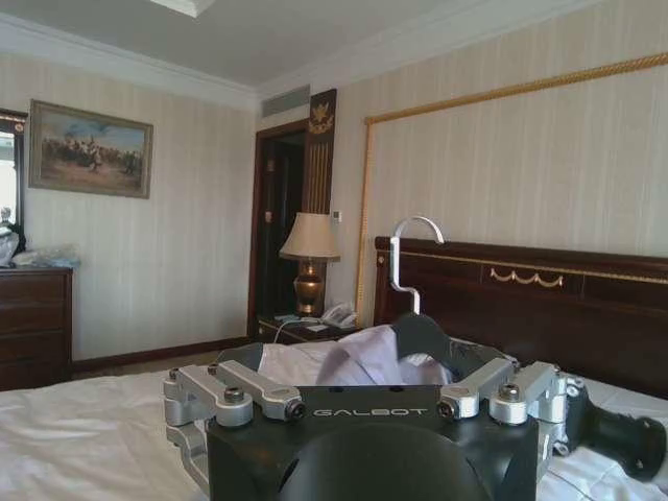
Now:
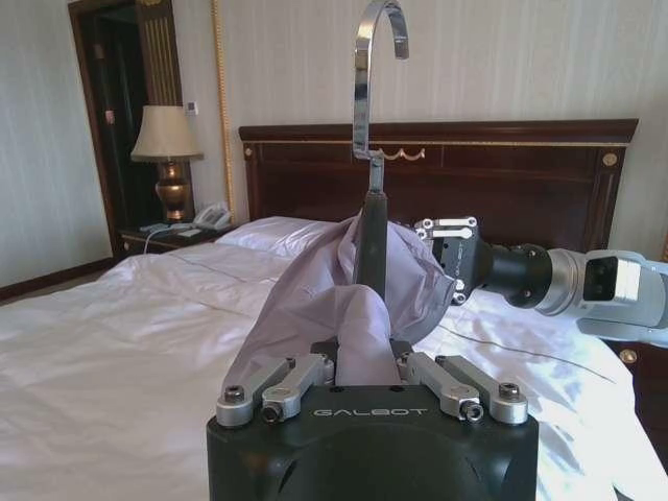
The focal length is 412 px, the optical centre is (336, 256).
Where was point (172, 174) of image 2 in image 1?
[310, 272]
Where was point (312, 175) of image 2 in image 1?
[440, 289]
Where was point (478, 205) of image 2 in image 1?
[622, 344]
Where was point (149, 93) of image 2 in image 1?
[303, 202]
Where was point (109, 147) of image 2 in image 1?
[262, 242]
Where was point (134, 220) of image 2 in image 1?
[270, 309]
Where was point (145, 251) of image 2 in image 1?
[275, 339]
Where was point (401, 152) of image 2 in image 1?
[536, 278]
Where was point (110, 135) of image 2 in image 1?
[265, 233]
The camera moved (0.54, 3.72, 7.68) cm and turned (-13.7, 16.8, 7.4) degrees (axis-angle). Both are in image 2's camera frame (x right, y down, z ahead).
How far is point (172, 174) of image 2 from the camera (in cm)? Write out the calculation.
Match in image 1: (310, 272)
Lens distortion: small
With the camera's turn undone = (310, 272) rotated by (13.7, -16.8, -7.4) degrees = (176, 182)
Disparity in y = 182 − 174 = 8 px, too small to triangulate
Depth by eye ≈ 263.6 cm
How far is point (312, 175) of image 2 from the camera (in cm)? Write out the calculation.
Match in image 1: (440, 289)
Lens distortion: small
With the camera's turn undone = (440, 289) rotated by (13.7, -16.8, -7.4) degrees = (314, 184)
Disparity in y = 184 − 175 = 9 px, too small to triangulate
Depth by eye ≈ 231.0 cm
